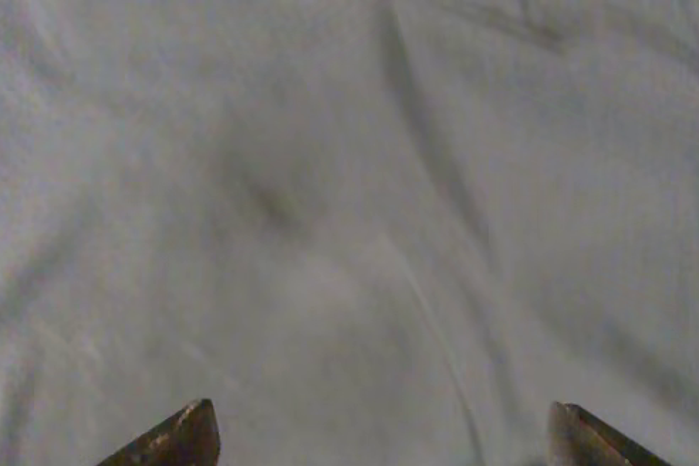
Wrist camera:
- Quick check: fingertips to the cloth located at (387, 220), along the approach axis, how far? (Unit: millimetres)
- about 99 mm
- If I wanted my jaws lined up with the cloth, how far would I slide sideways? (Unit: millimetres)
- 3 mm left
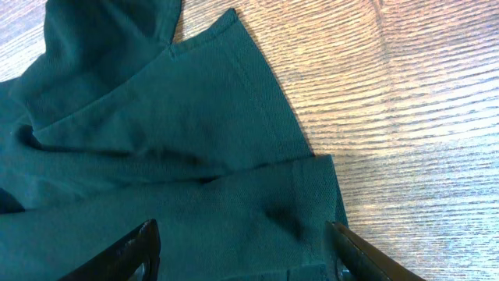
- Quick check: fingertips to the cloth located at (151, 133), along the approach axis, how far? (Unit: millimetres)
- about 85 mm
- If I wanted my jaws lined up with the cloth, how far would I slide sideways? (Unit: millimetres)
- 65 mm left
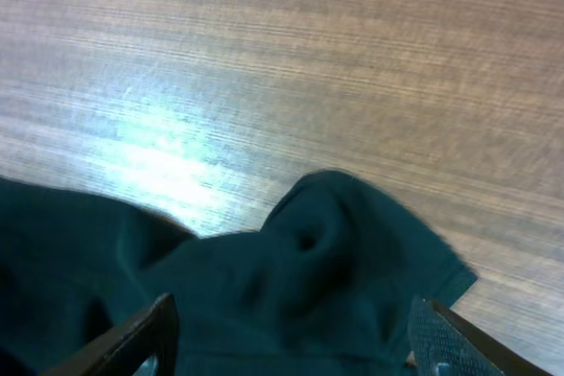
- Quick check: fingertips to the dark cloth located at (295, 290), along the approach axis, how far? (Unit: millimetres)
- about 46 mm
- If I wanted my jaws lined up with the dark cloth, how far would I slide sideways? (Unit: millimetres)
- 3 mm left
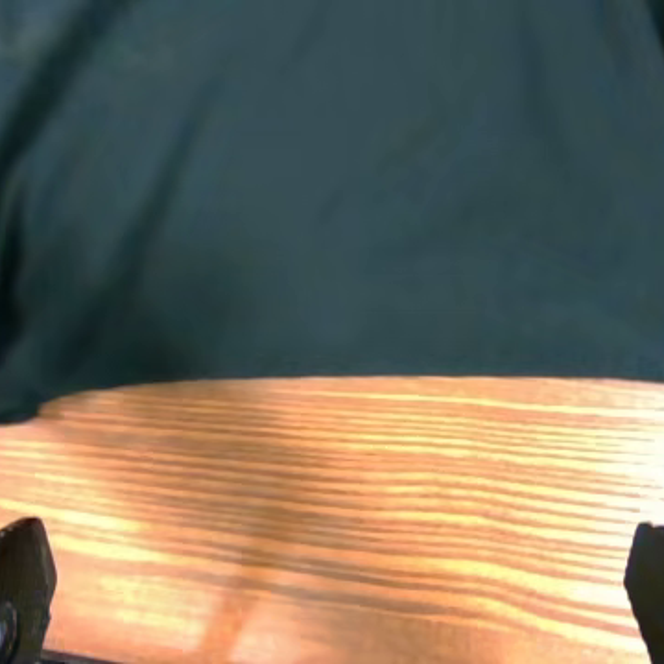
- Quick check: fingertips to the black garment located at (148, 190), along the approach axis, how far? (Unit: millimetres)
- about 274 mm
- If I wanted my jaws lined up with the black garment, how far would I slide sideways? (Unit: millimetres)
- 121 mm left
